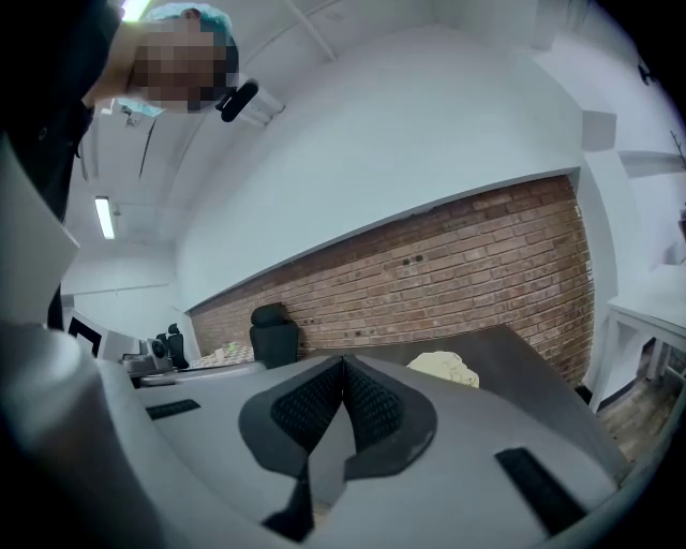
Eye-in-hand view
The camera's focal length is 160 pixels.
the brick wall at 461,280 distance from the surface at 379,193 - 584 mm
